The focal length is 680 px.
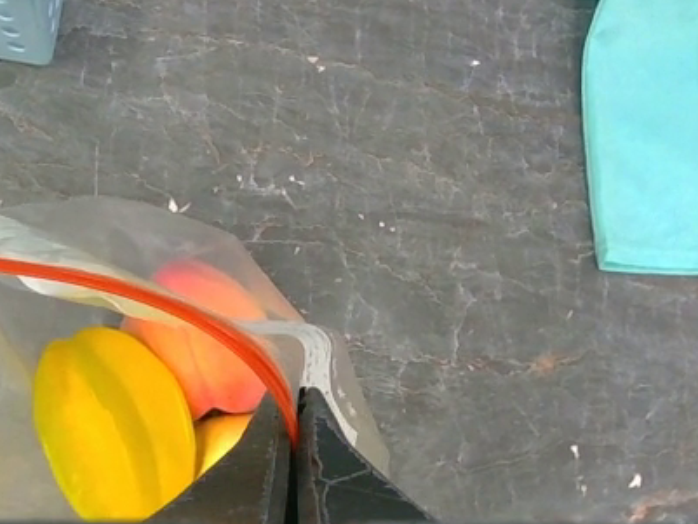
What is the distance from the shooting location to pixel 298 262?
0.398 m

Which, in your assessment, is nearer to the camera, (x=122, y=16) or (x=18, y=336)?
(x=18, y=336)

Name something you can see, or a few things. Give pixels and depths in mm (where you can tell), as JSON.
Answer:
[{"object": "red-orange zipper", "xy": [61, 268]}, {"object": "yellow fruit", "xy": [114, 423], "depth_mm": 261}]

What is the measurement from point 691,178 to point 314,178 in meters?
0.268

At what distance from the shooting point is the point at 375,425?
15.33 inches

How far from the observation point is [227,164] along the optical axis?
0.398m

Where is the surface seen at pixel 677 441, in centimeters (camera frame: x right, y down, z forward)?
(21.4, 11.7, 44.8)

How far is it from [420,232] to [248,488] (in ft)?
1.135

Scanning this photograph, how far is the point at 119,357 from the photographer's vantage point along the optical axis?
27.6 cm

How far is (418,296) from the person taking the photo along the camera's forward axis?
41.6 cm

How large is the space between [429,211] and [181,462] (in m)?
0.229

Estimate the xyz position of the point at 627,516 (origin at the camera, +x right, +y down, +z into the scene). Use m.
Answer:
(0.175, 0.160, 0.425)

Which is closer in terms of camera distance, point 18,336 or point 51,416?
point 51,416

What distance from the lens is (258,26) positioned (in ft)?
1.389

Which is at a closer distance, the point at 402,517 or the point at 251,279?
the point at 402,517

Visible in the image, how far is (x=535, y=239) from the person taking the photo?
0.448m

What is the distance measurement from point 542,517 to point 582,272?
0.158 m

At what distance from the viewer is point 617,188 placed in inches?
18.32
